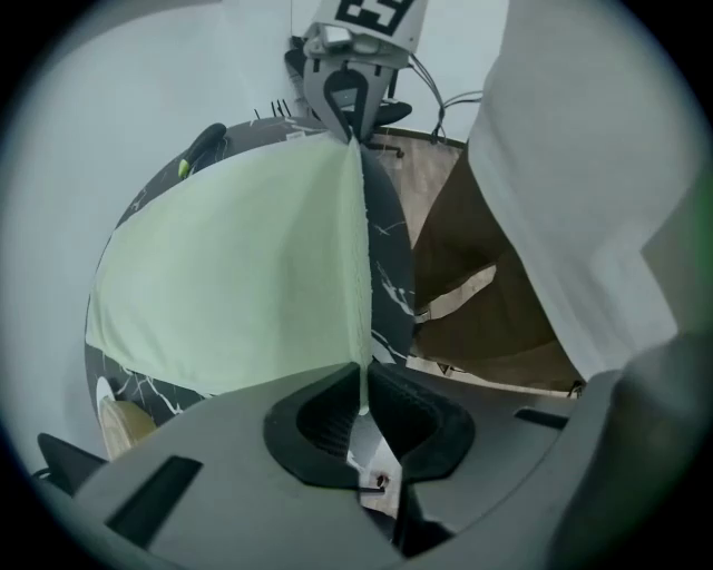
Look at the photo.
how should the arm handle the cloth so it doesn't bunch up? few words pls Grip the edge, keep it taut
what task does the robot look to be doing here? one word Folding
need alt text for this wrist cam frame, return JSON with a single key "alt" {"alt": "Fisheye view of two robot grippers holding the edge of a pale green cloth over a dark marbled table"}
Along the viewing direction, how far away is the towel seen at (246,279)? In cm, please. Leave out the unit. 13.8
